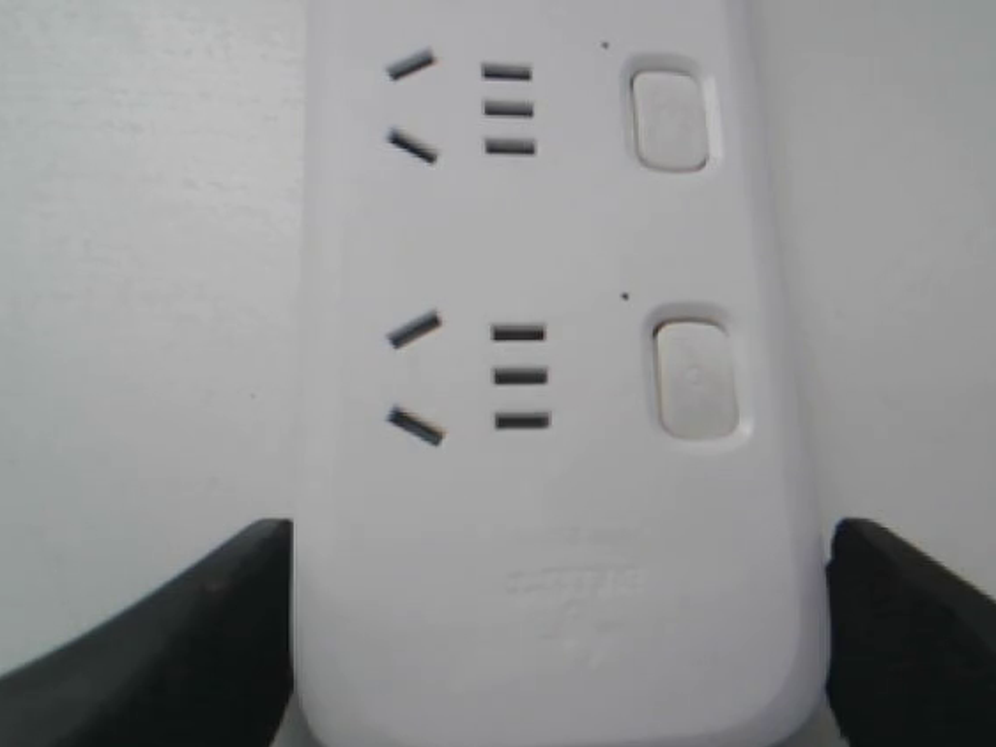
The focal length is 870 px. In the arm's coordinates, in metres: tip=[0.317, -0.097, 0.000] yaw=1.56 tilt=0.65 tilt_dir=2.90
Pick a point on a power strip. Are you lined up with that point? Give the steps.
Power strip: pixel (559, 553)
Spot straight below the gripper: (571, 618)
Error right in the image ~ -0.003 m
Error up in the image ~ 0.008 m
Image right, in the arm's axes = (cos(yaw), sin(yaw)) = (cos(1.56), sin(1.56)) = (0.011, 1.000)
Image up, in the arm's axes = (-sin(yaw), cos(yaw)) = (-1.000, 0.011)
Move = error right * image right + error up * image up = -0.003 * (0.011, 1.000) + 0.008 * (-1.000, 0.011) = (-0.008, -0.003) m
Goal = tip + move = (0.317, -0.097) + (-0.008, -0.003) = (0.309, -0.100) m
Length of the move = sqrt((-0.008)**2 + (-0.003)**2) = 0.009 m
Lined up (within 0.02 m)? 0.009 < 0.02, so yes
